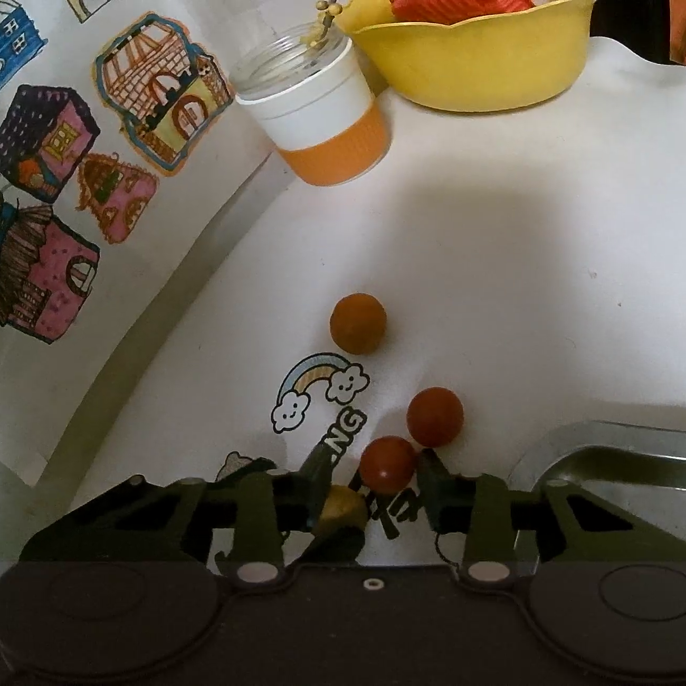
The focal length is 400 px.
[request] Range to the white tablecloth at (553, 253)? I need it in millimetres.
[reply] about 188 mm
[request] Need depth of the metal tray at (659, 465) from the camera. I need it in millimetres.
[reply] about 122 mm
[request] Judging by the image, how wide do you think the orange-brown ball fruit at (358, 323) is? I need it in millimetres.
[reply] about 29 mm
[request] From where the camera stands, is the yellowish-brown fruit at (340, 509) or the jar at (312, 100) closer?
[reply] the yellowish-brown fruit
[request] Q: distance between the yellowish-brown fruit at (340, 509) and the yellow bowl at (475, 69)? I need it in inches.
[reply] about 10.2 in
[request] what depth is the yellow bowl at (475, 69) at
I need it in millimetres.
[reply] about 191 mm
